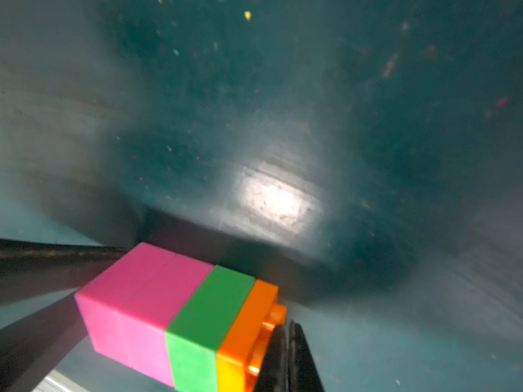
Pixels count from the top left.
The green brick is to the right of the end effector, true? Answer yes or no.
=> no
If you want to line up with the pink block seen at (x=151, y=310), is it a left or a right move? Reply in plain English.
=> From what I can see, left.
At what distance from the camera does the green brick appear (inches)? Reply in plain English.
=> 3.4 in or so.
by how far is the green brick above or below the gripper axis in the wrist cam image
Give it in inches. Reply in plain English.
=> Roughly 0.4 in up.
vertical distance from gripper axis to the pink block seen at (x=151, y=310) (tool frame) (inches)? Reply in plain English.
=> Just 0.5 in up.
